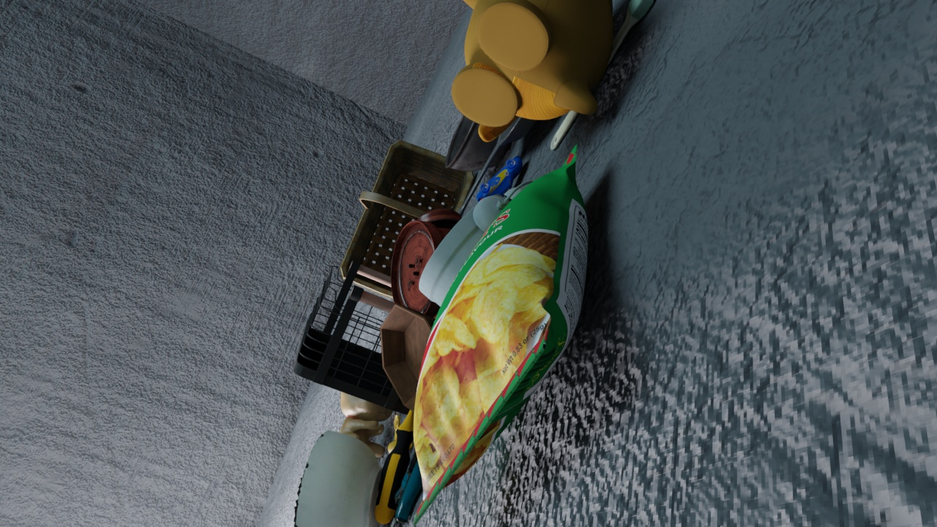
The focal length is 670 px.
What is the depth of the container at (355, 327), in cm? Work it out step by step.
Edge pixels: (356, 260), (356, 397)
Real size ≈ 18.9 cm
Apparent size = 397 - 260 = 137 px
Depth = focal length * real size / apparent size = 670 * 18.9 / 137 = 92.4 cm
